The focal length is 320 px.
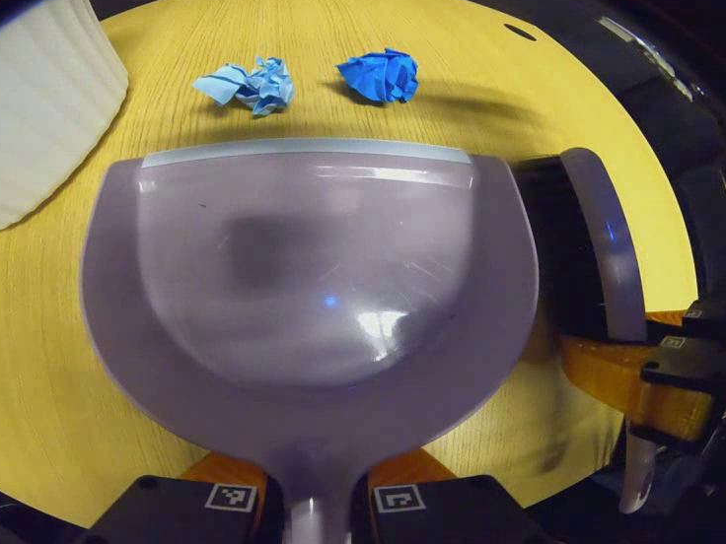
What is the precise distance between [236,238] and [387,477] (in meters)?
0.131

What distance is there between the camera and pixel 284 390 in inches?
5.10

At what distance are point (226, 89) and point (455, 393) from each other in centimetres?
20.5

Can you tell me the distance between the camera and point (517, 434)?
15.9 centimetres

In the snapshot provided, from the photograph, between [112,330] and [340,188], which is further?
[340,188]

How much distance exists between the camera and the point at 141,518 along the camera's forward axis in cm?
4.0

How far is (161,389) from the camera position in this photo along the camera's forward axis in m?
0.099

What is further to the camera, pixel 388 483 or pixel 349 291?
pixel 349 291

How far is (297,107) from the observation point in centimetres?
16.9

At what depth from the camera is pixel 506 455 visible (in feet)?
0.511

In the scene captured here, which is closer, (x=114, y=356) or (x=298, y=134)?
(x=114, y=356)

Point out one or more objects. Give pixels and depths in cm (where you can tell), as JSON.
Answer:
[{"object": "broom", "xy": [598, 241]}, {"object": "pale purple dustpan", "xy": [307, 271], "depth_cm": 14.4}, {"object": "dark blue paper wad", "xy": [381, 76], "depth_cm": 15.3}, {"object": "yellow desktop", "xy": [1, 320]}, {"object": "light blue paper wad", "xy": [248, 86], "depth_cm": 14.1}]

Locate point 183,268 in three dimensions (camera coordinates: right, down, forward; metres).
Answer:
(-0.085, -0.004, 0.134)

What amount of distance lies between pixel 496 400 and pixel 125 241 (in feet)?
0.736

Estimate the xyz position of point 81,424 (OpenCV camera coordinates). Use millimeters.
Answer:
(-158, 95, 104)

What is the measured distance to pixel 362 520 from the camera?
0.064m

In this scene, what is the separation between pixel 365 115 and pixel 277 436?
201 mm

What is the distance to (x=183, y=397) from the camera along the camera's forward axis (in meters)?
0.103
